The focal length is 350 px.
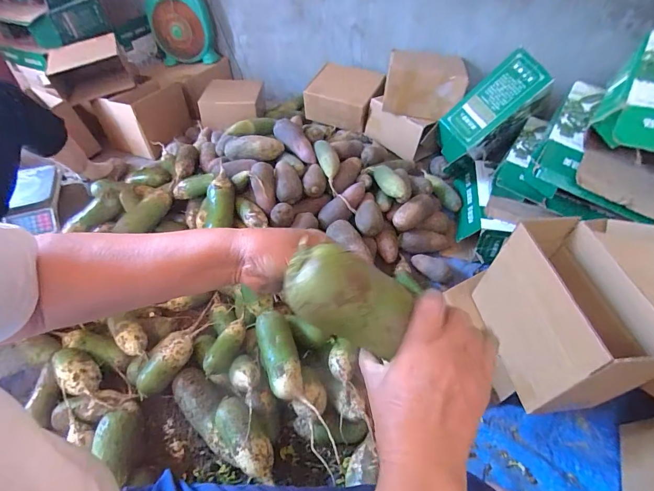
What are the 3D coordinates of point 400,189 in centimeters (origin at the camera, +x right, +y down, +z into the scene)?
(20.9, -15.9, 99.7)

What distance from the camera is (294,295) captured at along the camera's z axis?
0.856 feet

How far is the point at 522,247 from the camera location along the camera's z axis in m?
0.618

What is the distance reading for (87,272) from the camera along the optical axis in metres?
0.313

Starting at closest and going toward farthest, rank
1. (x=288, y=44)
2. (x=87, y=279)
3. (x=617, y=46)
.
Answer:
1. (x=87, y=279)
2. (x=617, y=46)
3. (x=288, y=44)

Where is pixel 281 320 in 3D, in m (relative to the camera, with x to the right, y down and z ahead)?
(-0.099, 0.163, 0.766)

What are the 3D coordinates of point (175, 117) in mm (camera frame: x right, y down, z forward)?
(-618, -522, 1428)

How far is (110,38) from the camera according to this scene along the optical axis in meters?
1.305

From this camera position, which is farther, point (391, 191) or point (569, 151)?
point (391, 191)

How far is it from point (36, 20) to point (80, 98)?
10.96 inches

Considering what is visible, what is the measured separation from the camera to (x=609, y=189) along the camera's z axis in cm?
70.7

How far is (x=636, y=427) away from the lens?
62.1 cm

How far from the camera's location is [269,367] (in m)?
0.695

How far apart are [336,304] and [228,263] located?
0.407ft

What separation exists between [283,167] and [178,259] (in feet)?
2.460

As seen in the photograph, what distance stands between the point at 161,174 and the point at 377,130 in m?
0.760

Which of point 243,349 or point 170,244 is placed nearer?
point 170,244

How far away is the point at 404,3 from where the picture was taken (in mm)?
1197

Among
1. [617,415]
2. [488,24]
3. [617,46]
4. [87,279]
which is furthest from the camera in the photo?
[488,24]

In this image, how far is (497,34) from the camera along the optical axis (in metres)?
1.099

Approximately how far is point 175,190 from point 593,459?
1181 mm

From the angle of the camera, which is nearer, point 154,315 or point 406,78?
point 154,315

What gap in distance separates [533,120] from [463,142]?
0.226 m
